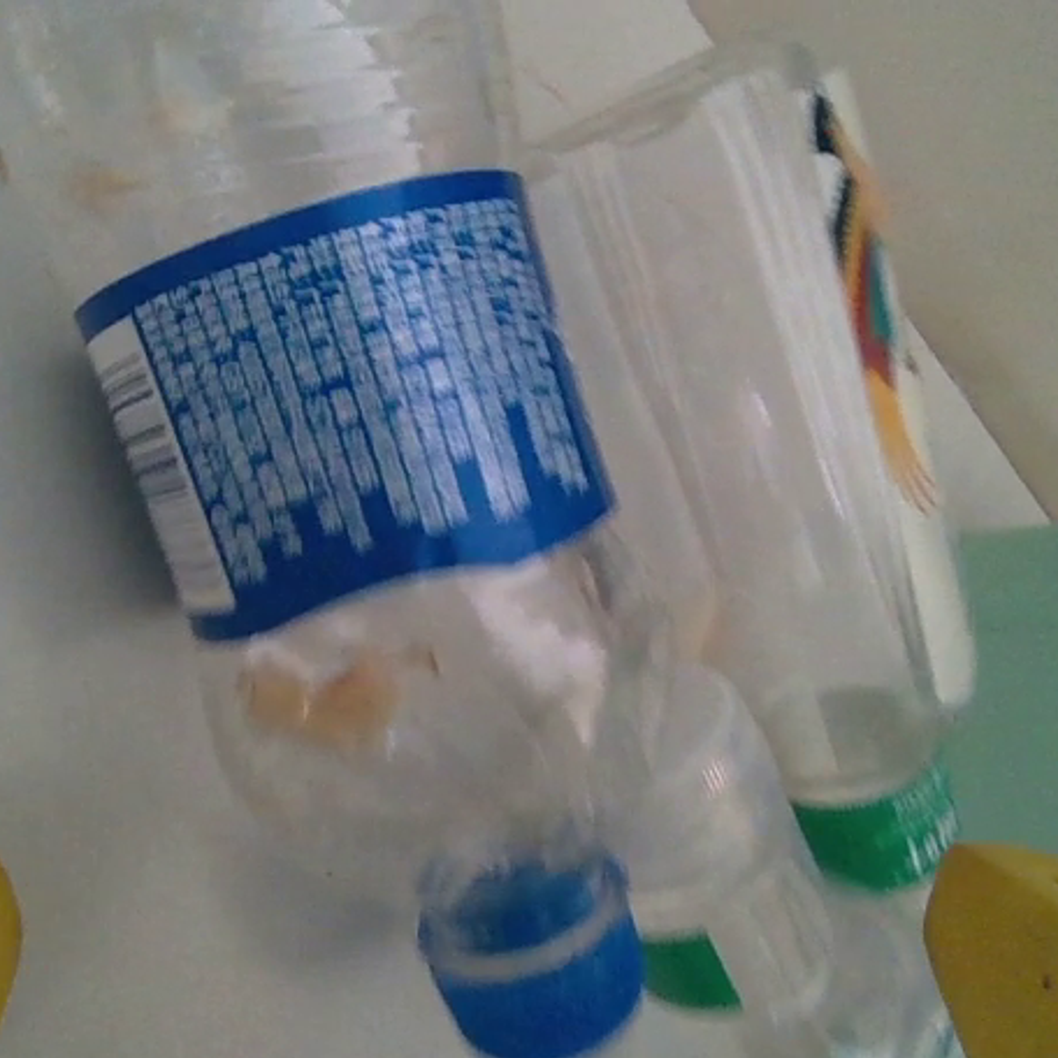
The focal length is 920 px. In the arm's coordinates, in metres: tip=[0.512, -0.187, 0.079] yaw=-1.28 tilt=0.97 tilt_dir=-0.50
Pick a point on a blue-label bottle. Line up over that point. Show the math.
Blue-label bottle: at (339, 395)
Spot straight below the gripper: (325, 870)
Offset right in the image: about -0.018 m
Offset up in the image: about 0.049 m
Image right, in the arm's axes = (cos(yaw), sin(yaw)) = (cos(-1.28), sin(-1.28)) = (0.287, -0.958)
Image up, in the arm's axes = (-sin(yaw), cos(yaw)) = (0.958, 0.287)
Move = offset right * image right + offset up * image up = -0.018 * (0.287, -0.958) + 0.049 * (0.958, 0.287) = (0.042, 0.031) m
Target = tip + move = (0.512, -0.187) + (0.042, 0.031) = (0.554, -0.156) m
Distance to move = sqrt(0.042^2 + 0.031^2) = 0.052 m
Lined up before the move (within 0.02 m)? 0.052 >= 0.02, so no
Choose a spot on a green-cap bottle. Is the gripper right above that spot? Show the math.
Green-cap bottle: at (801, 465)
Spot straight below the gripper: (325, 870)
Offset right in the image: about 0.074 m
Offset up in the image: about 0.058 m
Image right, in the arm's axes = (cos(yaw), sin(yaw)) = (cos(-1.28), sin(-1.28)) = (0.287, -0.958)
Image up, in the arm's axes = (-sin(yaw), cos(yaw)) = (0.958, 0.287)
Move = offset right * image right + offset up * image up = 0.074 * (0.287, -0.958) + 0.058 * (0.958, 0.287) = (0.077, -0.054) m
Target = tip + move = (0.512, -0.187) + (0.077, -0.054) = (0.589, -0.241) m
Distance to move = sqrt(0.077^2 + (-0.054)^2) = 0.094 m
Lined up (within 0.02 m)? 0.094 >= 0.02, so no
